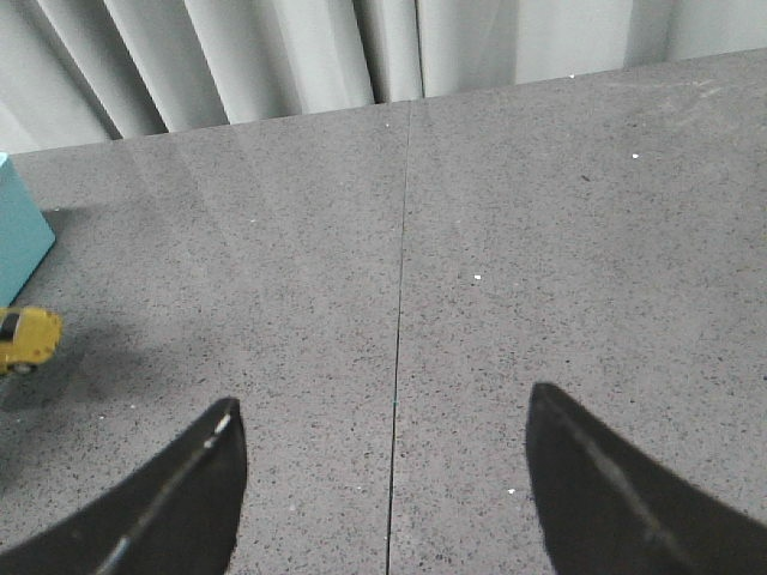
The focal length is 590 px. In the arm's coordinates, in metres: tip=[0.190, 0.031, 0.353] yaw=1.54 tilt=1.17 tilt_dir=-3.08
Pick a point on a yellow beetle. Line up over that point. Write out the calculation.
Yellow beetle: at (30, 330)
Going straight down, the gripper lands: below the image
Error right in the image: about -0.293 m
Error up in the image: about 0.214 m
Image right, in the arm's axes = (cos(yaw), sin(yaw)) = (cos(1.54), sin(1.54)) = (0.031, 1.000)
Image up, in the arm's axes = (-sin(yaw), cos(yaw)) = (-1.000, 0.031)
Move = error right * image right + error up * image up = -0.293 * (0.031, 1.000) + 0.214 * (-1.000, 0.031) = (-0.223, -0.286) m
Goal = tip + move = (0.190, 0.031) + (-0.223, -0.286) = (-0.033, -0.255) m
Length of the move = sqrt((-0.223)^2 + (-0.286)^2) = 0.363 m
Lined up to begin with (within 0.02 m)? 0.363 >= 0.02, so no
